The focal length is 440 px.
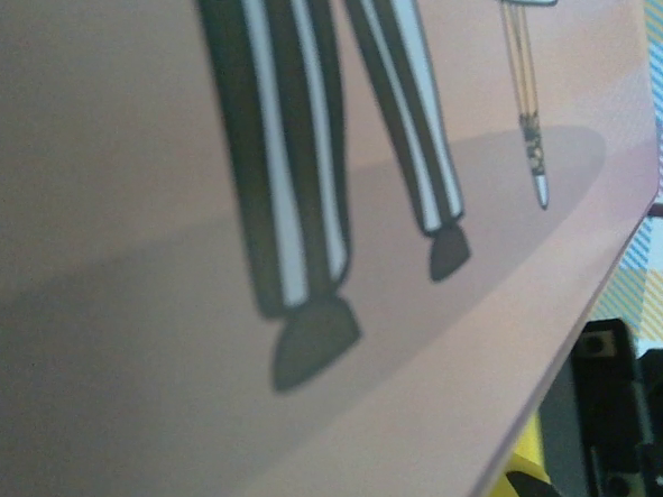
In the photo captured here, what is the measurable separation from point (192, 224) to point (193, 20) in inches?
0.67

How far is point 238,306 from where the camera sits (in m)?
0.036

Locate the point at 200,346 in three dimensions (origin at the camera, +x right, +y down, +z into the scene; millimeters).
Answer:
(-10, 8, 34)

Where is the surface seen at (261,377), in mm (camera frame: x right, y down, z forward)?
(-6, 11, 37)

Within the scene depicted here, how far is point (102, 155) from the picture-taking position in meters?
0.032

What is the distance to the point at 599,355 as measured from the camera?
0.155 m

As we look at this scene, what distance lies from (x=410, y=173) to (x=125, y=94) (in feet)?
0.101

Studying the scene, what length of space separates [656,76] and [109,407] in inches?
25.83

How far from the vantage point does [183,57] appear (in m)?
0.036

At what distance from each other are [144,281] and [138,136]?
0.011m

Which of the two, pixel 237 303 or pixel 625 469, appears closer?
pixel 237 303

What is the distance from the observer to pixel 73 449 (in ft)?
0.095

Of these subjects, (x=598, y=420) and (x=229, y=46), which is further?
(x=598, y=420)

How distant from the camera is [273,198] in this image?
40mm

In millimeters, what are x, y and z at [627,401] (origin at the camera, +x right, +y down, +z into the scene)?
(98, 51, 144)

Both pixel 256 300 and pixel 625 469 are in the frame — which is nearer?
pixel 256 300

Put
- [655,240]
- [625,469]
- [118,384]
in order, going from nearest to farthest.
1. [118,384]
2. [625,469]
3. [655,240]

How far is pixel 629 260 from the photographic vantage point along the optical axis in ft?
1.782

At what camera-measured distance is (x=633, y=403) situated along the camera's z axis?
14.2cm

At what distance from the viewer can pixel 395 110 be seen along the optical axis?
5.1cm

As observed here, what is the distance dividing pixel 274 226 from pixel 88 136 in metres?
0.016

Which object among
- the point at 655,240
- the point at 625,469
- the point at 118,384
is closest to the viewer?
the point at 118,384
